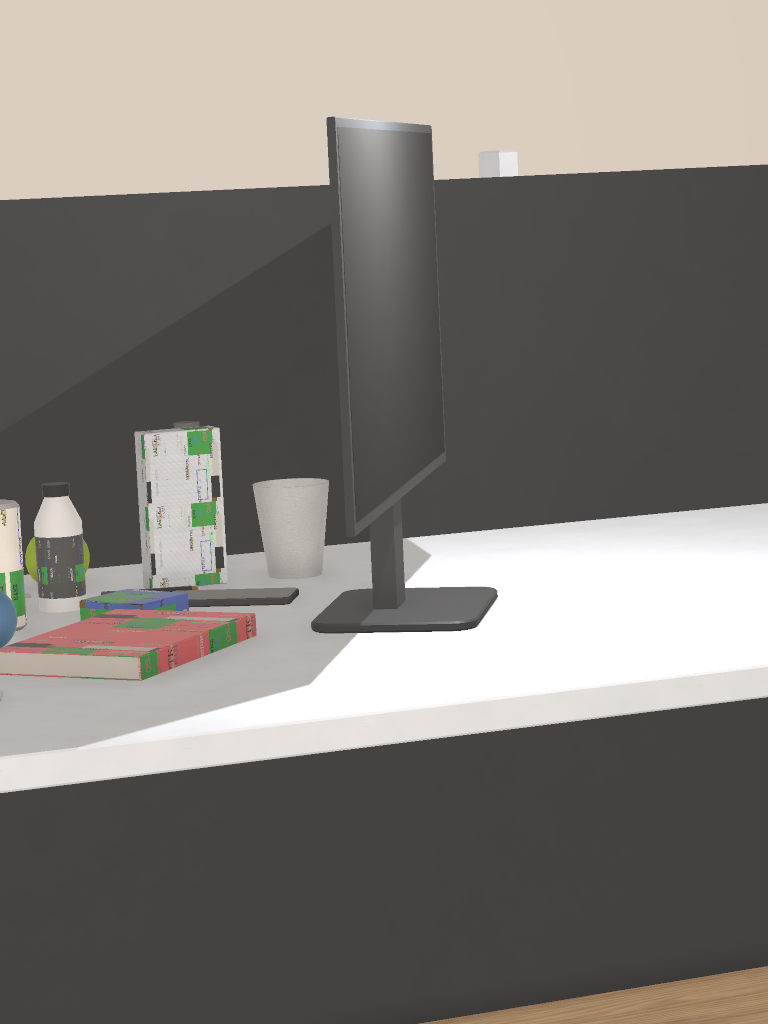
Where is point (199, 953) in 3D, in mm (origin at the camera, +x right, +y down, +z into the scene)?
(-241, 576, 3387)

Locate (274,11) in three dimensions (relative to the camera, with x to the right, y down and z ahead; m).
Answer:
(-0.232, -1.059, 5.495)

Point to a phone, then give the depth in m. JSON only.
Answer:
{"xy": [241, 597], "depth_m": 2.802}

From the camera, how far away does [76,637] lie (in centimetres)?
251.2

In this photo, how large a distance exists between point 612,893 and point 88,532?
90.7 cm

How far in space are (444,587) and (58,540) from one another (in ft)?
1.38

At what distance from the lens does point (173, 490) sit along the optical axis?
2.92m

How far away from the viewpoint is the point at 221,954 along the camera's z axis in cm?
339.8

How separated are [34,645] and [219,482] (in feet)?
1.69

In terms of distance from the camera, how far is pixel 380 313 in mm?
2549

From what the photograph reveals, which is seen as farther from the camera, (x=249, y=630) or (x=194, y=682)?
(x=249, y=630)

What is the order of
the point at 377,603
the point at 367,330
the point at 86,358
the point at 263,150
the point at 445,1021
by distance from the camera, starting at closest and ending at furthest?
the point at 367,330 < the point at 377,603 < the point at 86,358 < the point at 445,1021 < the point at 263,150

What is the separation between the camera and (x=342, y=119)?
2369 millimetres

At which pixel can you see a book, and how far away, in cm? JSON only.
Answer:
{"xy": [126, 644], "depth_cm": 246.1}

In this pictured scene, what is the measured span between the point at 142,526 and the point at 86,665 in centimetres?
53.5

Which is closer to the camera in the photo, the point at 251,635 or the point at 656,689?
the point at 656,689

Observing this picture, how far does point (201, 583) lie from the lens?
294.9cm

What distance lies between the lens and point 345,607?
106.09 inches

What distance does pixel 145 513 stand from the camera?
292.6cm
